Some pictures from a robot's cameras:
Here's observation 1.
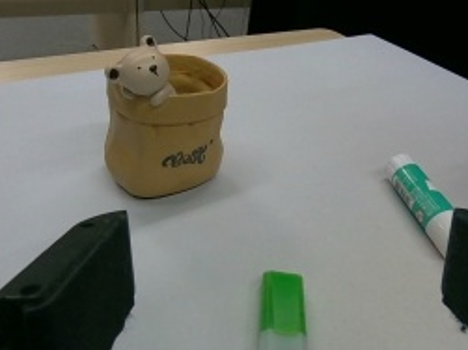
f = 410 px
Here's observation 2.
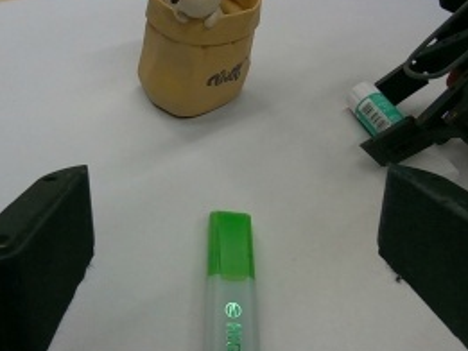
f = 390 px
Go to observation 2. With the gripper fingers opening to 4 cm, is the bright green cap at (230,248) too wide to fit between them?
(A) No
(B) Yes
(A) No
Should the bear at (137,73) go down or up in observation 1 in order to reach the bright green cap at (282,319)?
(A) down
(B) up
(A) down
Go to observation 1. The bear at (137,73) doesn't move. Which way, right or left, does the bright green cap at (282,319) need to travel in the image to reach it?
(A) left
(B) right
(A) left
